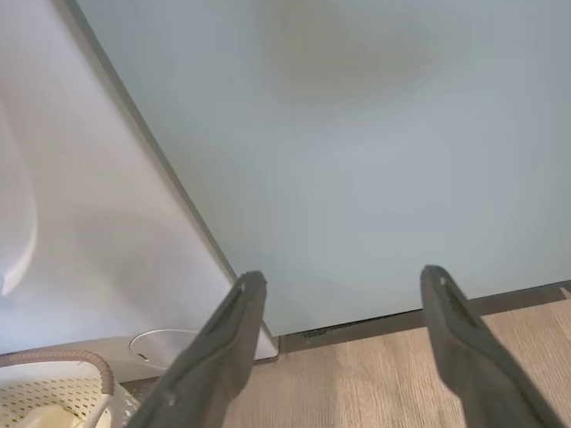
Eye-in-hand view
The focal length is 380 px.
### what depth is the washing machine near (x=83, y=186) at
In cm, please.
31.6 centimetres.

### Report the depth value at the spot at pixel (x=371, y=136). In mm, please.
282 millimetres.

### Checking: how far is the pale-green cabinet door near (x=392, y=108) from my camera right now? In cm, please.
26.6 centimetres.

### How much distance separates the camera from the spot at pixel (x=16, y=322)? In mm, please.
444 millimetres.

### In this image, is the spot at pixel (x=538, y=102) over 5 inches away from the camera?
Yes.

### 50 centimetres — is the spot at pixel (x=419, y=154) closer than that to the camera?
Yes.

